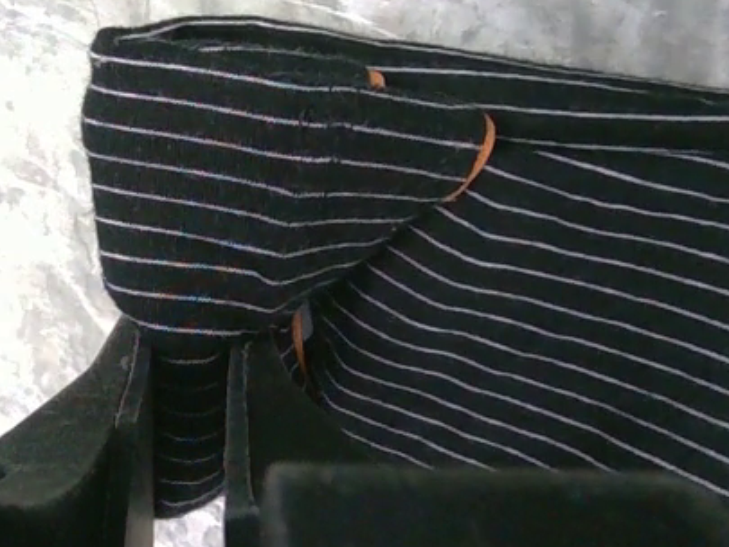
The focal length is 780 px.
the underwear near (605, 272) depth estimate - 14 cm
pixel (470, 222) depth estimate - 14 cm
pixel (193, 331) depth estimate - 12 cm
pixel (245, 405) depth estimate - 10 cm
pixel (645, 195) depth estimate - 13 cm
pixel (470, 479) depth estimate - 4 cm
